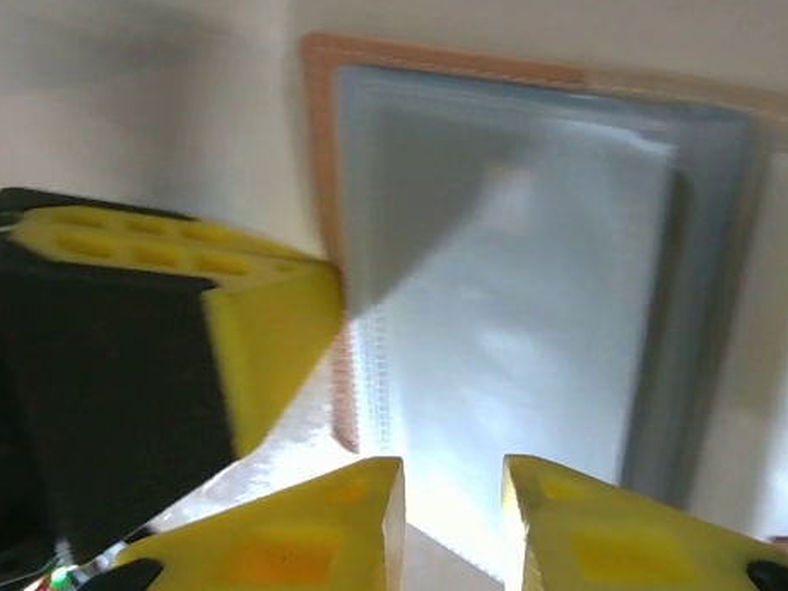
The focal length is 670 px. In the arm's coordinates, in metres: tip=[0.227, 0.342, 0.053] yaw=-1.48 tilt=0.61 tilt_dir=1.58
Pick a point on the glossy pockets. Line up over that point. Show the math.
Glossy pockets: at (517, 284)
Going straight down, the gripper lands at: (542, 396)
Error right in the picture ≈ -0.005 m
Error up in the picture ≈ 0.020 m
Picture right, in the arm's axes = (cos(yaw), sin(yaw)) = (cos(-1.48), sin(-1.48)) = (0.091, -0.996)
Picture up, in the arm's axes = (-sin(yaw), cos(yaw)) = (0.996, 0.091)
Move = error right × picture right + error up × picture up = -0.005 × (0.091, -0.996) + 0.020 × (0.996, 0.091) = (0.019, 0.007) m
New position = tip + move = (0.227, 0.342) + (0.019, 0.007) = (0.246, 0.349) m
Length of the move = √(0.019² + 0.007²) = 0.02025 m
Already lined up (within 0.02 m)? 0.02025 ≥ 0.02, so no
